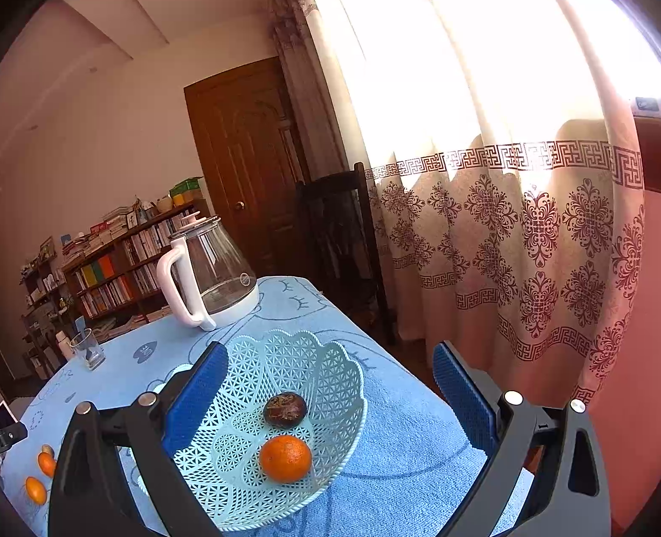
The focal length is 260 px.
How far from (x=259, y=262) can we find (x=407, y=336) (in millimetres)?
1341

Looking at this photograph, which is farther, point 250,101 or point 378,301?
point 250,101

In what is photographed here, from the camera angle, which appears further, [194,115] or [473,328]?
[194,115]

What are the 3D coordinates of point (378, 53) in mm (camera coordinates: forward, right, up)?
(618, 156, 693)

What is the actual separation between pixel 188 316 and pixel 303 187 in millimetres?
1080

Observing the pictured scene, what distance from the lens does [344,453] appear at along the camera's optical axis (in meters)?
0.143

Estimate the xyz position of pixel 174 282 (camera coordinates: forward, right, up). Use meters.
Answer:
(0.383, -0.262, -0.023)

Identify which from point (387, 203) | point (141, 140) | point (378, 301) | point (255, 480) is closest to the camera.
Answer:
point (255, 480)

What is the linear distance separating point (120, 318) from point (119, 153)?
1.483 metres

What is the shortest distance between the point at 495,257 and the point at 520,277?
0.214 metres

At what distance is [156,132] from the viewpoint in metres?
1.560

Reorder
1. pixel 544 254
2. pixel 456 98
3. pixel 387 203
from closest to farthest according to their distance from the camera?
pixel 544 254 → pixel 456 98 → pixel 387 203

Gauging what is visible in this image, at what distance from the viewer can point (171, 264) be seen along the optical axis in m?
0.358

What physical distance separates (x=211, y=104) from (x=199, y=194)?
769 millimetres

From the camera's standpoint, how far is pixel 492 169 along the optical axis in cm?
43.3

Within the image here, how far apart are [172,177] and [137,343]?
5.667ft

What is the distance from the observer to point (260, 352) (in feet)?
0.892

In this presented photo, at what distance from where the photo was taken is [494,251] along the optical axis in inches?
24.31

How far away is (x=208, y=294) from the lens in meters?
0.422

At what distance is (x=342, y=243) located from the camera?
1.311m

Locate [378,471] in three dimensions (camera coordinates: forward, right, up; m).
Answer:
(0.146, 0.036, -0.148)

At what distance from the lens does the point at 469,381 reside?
75 millimetres

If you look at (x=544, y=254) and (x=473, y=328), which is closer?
(x=544, y=254)
